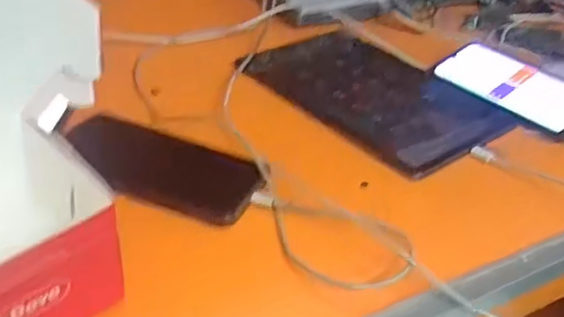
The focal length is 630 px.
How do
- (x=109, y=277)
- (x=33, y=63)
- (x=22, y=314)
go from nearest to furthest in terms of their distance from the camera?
1. (x=22, y=314)
2. (x=109, y=277)
3. (x=33, y=63)

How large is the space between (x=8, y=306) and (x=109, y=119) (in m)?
0.234

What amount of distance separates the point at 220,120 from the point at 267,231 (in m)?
0.148

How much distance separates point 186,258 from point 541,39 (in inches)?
21.52

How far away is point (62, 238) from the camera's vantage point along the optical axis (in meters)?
0.330

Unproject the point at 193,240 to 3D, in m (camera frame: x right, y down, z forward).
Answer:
(-0.063, 0.059, 0.455)

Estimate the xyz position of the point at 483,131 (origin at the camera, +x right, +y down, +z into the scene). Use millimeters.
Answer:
(192, -26, 587)

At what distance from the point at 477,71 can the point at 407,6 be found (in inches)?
6.69

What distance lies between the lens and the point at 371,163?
21.05 inches

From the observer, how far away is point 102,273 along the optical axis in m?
0.358

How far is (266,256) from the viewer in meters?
0.444

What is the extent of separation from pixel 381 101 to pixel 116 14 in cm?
44.5

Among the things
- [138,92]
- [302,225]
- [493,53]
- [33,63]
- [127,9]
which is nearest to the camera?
[33,63]

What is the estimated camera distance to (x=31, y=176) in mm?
425

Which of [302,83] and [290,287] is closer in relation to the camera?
[290,287]

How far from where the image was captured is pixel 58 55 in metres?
0.409

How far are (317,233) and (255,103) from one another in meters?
0.185

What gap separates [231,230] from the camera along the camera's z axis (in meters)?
0.455

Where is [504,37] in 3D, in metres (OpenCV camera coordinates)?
(0.283, -0.155, 0.782)

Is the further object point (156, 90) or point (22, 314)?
point (156, 90)

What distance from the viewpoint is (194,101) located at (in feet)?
1.959

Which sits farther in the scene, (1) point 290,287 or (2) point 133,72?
(2) point 133,72

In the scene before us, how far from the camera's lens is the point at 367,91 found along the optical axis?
632 millimetres
